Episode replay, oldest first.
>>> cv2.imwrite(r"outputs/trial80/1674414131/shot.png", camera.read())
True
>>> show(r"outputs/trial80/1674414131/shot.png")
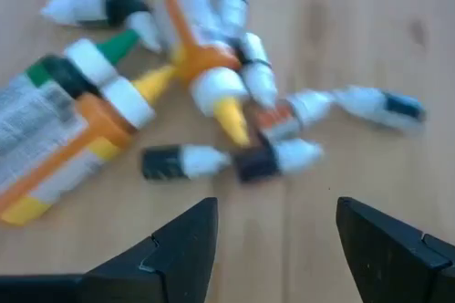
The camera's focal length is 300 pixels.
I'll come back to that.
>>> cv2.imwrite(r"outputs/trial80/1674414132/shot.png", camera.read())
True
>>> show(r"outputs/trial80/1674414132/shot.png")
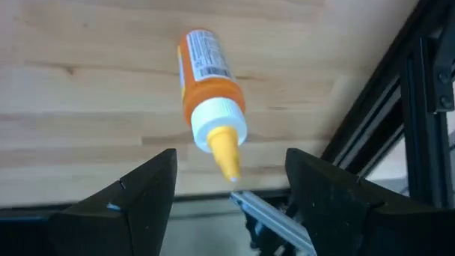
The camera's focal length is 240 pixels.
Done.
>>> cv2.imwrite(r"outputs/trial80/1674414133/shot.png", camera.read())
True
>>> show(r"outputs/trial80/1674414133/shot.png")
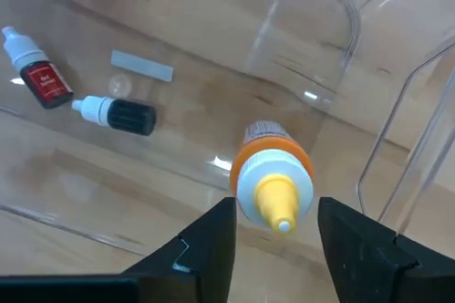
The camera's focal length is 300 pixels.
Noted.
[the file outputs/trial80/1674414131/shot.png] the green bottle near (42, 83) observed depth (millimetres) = 156
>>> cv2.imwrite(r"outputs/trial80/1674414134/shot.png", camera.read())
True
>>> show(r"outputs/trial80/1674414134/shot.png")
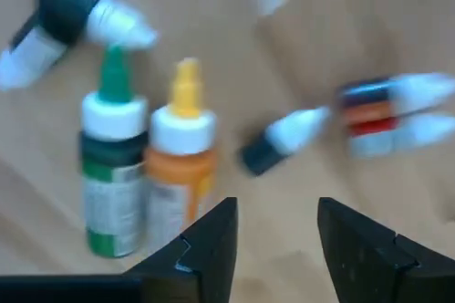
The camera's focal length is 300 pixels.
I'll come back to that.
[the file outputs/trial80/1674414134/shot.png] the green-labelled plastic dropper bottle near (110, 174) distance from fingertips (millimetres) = 93
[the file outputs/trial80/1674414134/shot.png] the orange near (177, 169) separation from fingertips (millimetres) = 63
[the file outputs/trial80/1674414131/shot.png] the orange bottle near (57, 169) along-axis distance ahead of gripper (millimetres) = 46
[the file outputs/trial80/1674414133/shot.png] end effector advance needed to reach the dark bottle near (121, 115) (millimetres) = 77
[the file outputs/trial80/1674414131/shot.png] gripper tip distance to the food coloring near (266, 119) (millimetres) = 69
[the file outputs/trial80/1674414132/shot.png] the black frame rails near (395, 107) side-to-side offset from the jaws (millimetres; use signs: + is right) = +180
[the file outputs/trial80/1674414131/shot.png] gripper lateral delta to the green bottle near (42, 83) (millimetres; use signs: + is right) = -124
